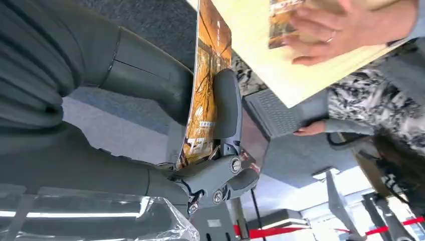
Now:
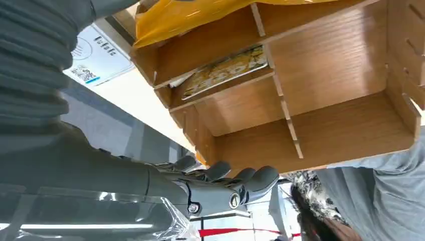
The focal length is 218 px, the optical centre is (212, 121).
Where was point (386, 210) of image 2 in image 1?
out of view
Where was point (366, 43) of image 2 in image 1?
out of view
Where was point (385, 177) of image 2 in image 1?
out of view
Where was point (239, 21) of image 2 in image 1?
out of view
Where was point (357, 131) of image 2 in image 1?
out of view
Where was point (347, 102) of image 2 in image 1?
out of view
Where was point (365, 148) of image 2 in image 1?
out of view
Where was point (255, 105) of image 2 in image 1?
out of view
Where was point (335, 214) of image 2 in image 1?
out of view
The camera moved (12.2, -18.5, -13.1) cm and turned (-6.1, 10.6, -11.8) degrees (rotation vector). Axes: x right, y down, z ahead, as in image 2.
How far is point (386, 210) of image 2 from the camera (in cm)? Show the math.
Same point in image 1: out of view, so can't triangulate
Depth by eye ≈ 50.8 cm
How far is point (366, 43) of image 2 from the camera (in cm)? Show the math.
Same point in image 1: out of view, so can't triangulate
Depth by eye ≈ 18.7 cm
